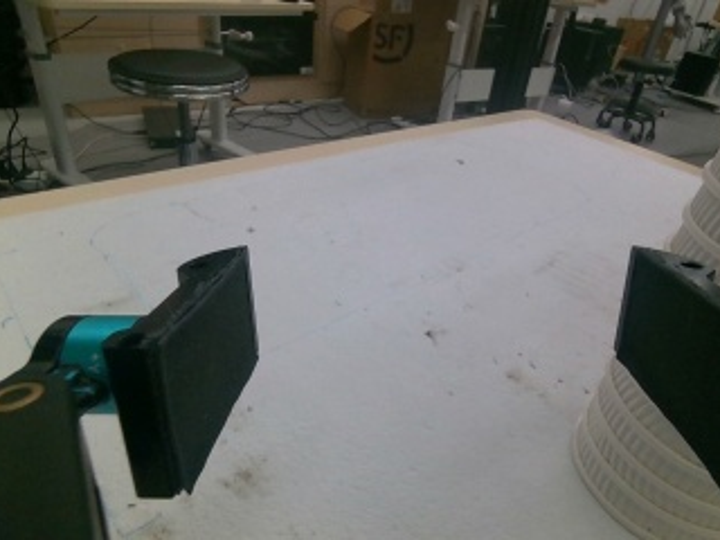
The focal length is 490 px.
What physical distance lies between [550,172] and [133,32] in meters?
1.845

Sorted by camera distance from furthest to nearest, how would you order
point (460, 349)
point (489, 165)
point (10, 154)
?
point (10, 154)
point (489, 165)
point (460, 349)

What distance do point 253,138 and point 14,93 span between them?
968 mm

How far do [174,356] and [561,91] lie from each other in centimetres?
442.5

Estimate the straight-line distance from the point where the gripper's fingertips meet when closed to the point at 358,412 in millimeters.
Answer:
132

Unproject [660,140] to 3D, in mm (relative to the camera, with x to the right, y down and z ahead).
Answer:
(1981, -855, 3072)

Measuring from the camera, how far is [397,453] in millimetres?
212

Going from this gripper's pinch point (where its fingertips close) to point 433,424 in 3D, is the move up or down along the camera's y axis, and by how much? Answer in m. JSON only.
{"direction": "down", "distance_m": 0.065}

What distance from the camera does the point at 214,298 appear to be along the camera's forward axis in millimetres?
86

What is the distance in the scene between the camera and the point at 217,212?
0.377m

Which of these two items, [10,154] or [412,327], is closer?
[412,327]

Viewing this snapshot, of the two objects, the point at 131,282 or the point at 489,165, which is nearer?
the point at 131,282

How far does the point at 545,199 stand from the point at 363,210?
184mm

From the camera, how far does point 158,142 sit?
211.5 cm

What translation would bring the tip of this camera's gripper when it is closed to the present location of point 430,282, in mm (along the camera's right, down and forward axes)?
(30, 1, 210)

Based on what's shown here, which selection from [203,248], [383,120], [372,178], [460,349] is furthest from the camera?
[383,120]

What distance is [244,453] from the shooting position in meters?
0.208

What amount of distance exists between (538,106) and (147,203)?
286.3 centimetres

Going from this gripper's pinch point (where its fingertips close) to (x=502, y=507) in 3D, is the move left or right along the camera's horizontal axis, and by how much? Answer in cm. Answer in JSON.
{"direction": "right", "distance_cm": 4.1}

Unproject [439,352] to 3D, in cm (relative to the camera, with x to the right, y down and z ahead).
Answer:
(4.5, 4.5, 26.8)

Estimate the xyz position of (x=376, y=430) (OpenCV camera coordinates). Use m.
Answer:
(0.008, 0.073, 0.221)

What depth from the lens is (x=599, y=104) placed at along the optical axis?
3636 mm

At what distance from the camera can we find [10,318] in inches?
10.40

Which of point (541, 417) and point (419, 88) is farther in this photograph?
point (419, 88)

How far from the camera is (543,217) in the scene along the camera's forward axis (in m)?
0.421

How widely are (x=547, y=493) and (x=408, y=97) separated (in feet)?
9.174

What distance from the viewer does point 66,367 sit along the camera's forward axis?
2.98 inches
